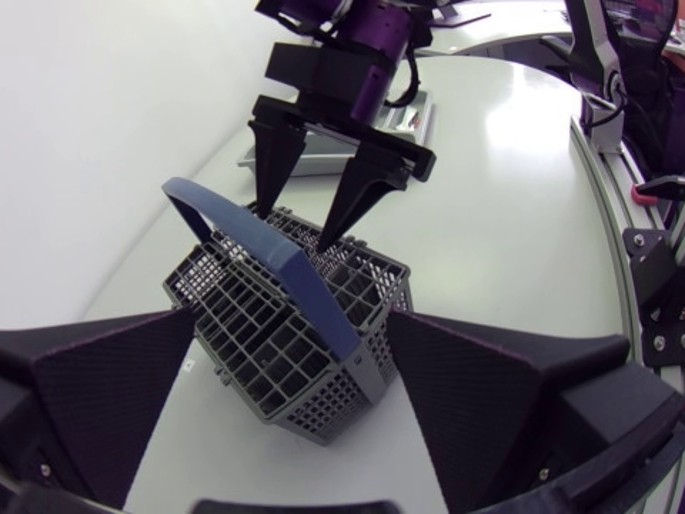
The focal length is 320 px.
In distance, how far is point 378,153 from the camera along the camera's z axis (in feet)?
0.676

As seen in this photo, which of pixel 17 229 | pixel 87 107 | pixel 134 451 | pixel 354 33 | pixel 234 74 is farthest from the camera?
pixel 234 74

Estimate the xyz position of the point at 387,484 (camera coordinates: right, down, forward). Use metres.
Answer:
(0.047, 0.200, 0.232)

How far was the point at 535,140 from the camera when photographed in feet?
1.521

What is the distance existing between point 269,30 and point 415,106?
802 mm

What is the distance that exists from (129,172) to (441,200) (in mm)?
672

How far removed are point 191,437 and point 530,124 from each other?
28.18 inches

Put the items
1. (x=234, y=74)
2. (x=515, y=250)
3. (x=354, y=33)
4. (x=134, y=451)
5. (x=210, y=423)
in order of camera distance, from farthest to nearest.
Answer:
(x=234, y=74)
(x=515, y=250)
(x=210, y=423)
(x=354, y=33)
(x=134, y=451)

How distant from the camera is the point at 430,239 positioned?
0.405 meters

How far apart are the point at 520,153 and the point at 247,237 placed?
0.478 meters

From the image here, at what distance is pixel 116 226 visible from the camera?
602 mm

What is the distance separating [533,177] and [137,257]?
2.491ft

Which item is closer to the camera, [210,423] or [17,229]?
[210,423]

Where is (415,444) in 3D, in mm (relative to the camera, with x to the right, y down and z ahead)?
(71, 168, 251)

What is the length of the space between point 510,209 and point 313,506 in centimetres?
41.0

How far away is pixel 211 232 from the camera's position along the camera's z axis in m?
0.332

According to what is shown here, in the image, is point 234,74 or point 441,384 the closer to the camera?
point 441,384

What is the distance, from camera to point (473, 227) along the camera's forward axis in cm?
39.4

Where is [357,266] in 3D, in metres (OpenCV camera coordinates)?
(0.012, 0.008, 0.266)

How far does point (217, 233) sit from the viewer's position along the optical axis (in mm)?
330

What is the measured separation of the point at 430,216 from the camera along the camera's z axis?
1.410 feet

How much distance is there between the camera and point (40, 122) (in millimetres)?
391

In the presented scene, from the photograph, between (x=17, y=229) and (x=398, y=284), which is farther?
(x=17, y=229)
